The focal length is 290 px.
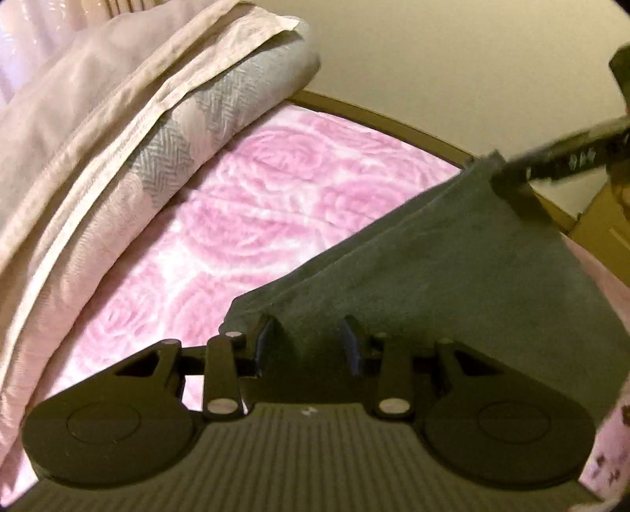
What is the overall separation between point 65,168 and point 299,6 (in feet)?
4.51

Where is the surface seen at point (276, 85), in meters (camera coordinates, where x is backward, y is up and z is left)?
(-0.351, 0.232, 0.045)

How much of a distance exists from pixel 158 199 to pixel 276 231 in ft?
0.41

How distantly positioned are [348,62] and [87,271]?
1407 millimetres

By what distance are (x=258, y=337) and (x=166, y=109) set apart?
0.25 metres

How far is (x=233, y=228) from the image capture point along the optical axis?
287 mm

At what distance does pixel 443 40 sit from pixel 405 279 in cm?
116.3

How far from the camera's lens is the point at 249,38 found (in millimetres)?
300

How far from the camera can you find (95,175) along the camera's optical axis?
0.20m

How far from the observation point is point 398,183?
1.026ft

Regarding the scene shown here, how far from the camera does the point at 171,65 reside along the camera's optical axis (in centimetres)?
24.7

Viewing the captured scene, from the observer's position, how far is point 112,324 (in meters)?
0.24

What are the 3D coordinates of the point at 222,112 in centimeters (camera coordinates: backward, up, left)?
(-29.4, 16.1, 9.9)

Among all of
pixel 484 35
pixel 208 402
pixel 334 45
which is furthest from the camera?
pixel 334 45

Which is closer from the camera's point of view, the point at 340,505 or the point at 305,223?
the point at 340,505

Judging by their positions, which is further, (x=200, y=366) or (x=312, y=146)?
(x=312, y=146)

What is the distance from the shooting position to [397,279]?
189 millimetres

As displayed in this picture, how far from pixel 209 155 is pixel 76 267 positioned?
0.19 metres

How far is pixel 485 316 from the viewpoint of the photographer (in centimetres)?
17.9

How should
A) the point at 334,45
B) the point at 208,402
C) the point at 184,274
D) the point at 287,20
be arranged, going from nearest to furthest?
1. the point at 208,402
2. the point at 184,274
3. the point at 287,20
4. the point at 334,45

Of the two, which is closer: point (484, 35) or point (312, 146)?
point (312, 146)

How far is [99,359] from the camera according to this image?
21.7 cm

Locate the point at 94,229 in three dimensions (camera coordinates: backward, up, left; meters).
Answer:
(-0.207, 0.022, 0.190)
